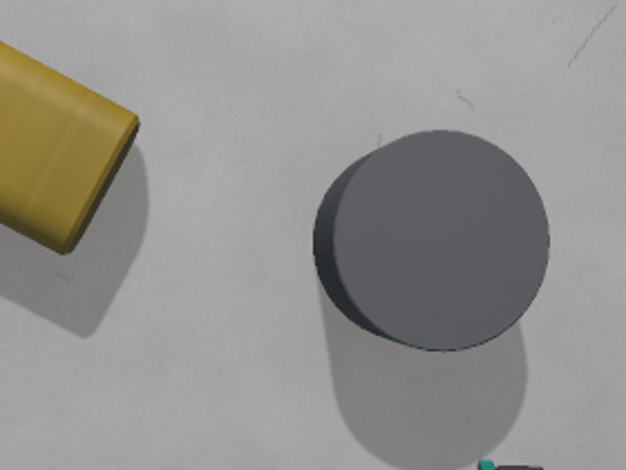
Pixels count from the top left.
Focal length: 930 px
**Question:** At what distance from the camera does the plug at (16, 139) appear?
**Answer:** 15.9 centimeters

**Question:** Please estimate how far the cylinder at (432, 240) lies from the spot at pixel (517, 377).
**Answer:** 4.3 centimeters

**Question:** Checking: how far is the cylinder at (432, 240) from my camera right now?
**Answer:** 16.5 centimeters

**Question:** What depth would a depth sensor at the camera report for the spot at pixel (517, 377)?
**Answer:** 19.1 centimeters

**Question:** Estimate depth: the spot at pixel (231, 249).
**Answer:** 18.3 centimeters

